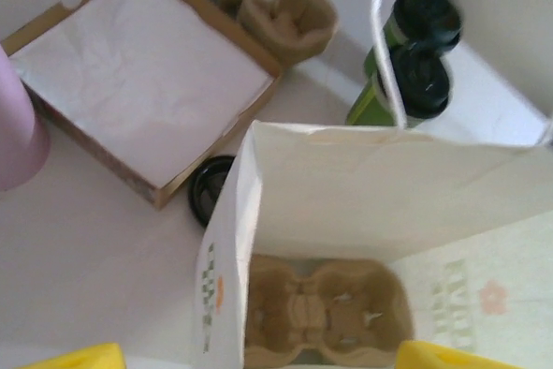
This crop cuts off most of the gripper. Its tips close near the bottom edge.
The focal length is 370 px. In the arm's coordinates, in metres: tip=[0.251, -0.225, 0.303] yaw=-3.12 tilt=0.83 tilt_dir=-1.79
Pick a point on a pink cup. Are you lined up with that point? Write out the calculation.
Pink cup: pixel (1, 136)
Where the gripper would land, going straight down: (188, 362)
Offset right in the image ≈ -0.168 m
Offset up in the image ≈ 0.177 m
Image right, in the arm's axes = (cos(yaw), sin(yaw)) = (cos(-3.12), sin(-3.12)) = (-1.000, -0.022)
Image up, in the arm's axes = (-sin(yaw), cos(yaw)) = (0.022, -1.000)
Move = offset right × image right + offset up × image up = -0.168 × (-1.000, -0.022) + 0.177 × (0.022, -1.000) = (0.172, -0.173) m
Target = tip + move = (0.251, -0.225) + (0.172, -0.173) = (0.423, -0.398) m
Distance to move = √(0.172² + (-0.173)²) = 0.244 m
Lined up (within 0.02 m)? 0.244 ≥ 0.02, so no
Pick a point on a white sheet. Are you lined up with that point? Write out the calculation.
White sheet: pixel (138, 72)
Where the gripper would land, going straight down: (188, 362)
Offset right in the image ≈ -0.072 m
Offset up in the image ≈ 0.294 m
Image right, in the arm's axes = (cos(yaw), sin(yaw)) = (cos(-3.12), sin(-3.12)) = (-1.000, -0.022)
Image up, in the arm's axes = (-sin(yaw), cos(yaw)) = (0.022, -1.000)
Move = offset right × image right + offset up × image up = -0.072 × (-1.000, -0.022) + 0.294 × (0.022, -1.000) = (0.078, -0.292) m
Target = tip + move = (0.251, -0.225) + (0.078, -0.292) = (0.329, -0.517) m
Distance to move = √(0.078² + (-0.292)²) = 0.302 m
Lined up (within 0.02 m)? 0.302 ≥ 0.02, so no
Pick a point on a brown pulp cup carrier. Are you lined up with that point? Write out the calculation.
Brown pulp cup carrier: pixel (345, 311)
Where the gripper would land, going straight down: (188, 362)
Offset right in the image ≈ 0.165 m
Offset up in the image ≈ 0.050 m
Image right, in the arm's axes = (cos(yaw), sin(yaw)) = (cos(-3.12), sin(-3.12)) = (-1.000, -0.022)
Image up, in the arm's axes = (-sin(yaw), cos(yaw)) = (0.022, -1.000)
Move = offset right × image right + offset up × image up = 0.165 × (-1.000, -0.022) + 0.050 × (0.022, -1.000) = (-0.164, -0.054) m
Target = tip + move = (0.251, -0.225) + (-0.164, -0.054) = (0.087, -0.279) m
Distance to move = √((-0.164)² + (-0.054)²) = 0.173 m
Lined up (within 0.02 m)? 0.173 ≥ 0.02, so no
